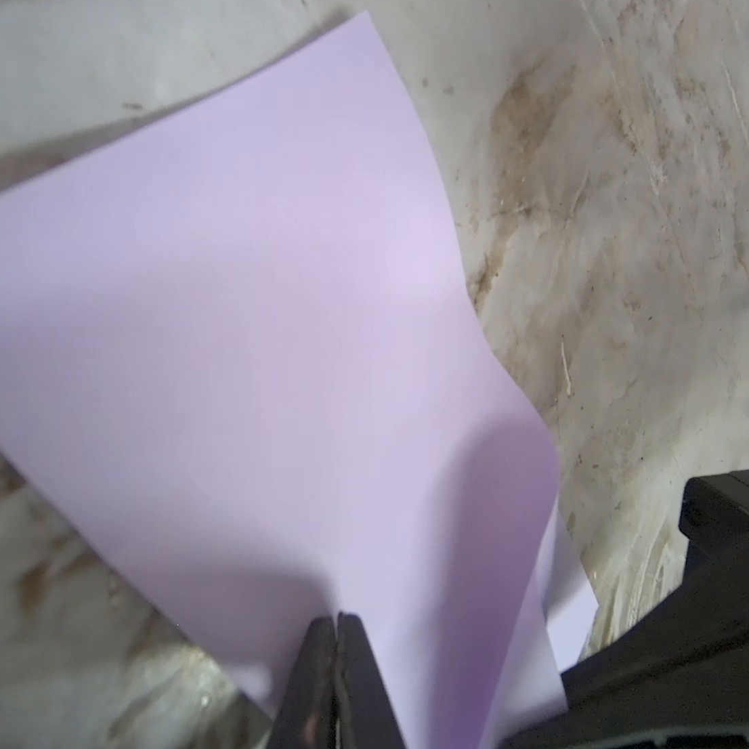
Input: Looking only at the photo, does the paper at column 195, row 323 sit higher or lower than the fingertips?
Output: higher
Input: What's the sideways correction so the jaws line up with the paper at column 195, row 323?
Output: left: 2.3 cm
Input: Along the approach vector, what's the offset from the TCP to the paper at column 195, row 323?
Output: ~1.3 cm
